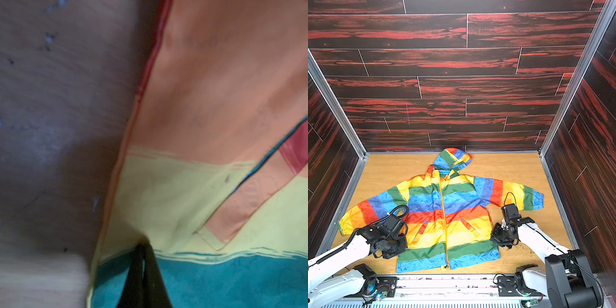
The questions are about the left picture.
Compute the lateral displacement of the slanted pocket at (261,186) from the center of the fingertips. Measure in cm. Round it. right: 7
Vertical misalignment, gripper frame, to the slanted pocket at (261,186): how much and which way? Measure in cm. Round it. up: 3
